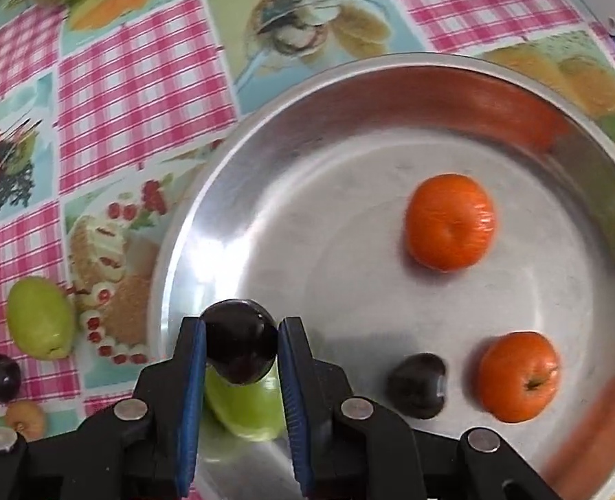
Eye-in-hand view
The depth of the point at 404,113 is 8 inches.
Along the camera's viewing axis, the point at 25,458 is 2 inches out.
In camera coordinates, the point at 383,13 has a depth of 9 inches.
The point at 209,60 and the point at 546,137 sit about 8 inches from each other.
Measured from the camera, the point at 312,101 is 7 inches away.
